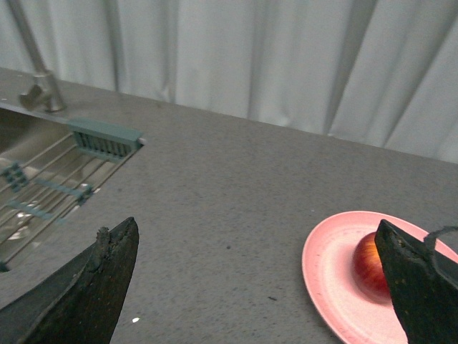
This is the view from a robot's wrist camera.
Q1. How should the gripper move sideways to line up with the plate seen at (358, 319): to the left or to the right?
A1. right

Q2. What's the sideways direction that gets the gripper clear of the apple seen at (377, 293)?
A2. left

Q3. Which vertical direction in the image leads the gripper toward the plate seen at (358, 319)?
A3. down

